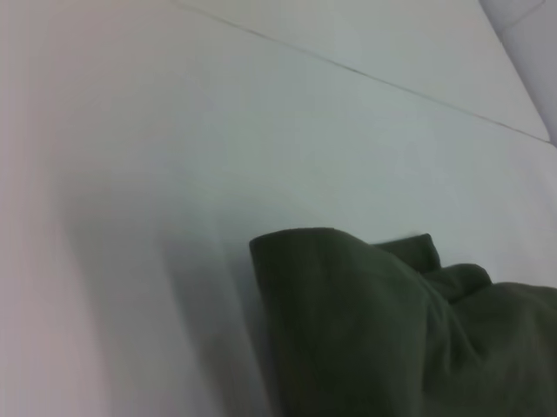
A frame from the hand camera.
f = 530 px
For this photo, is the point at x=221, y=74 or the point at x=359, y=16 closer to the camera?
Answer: The point at x=221, y=74
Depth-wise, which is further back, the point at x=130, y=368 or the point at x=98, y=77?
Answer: The point at x=98, y=77
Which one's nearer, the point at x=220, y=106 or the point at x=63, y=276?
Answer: The point at x=63, y=276
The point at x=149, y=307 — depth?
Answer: Approximately 8.3 inches
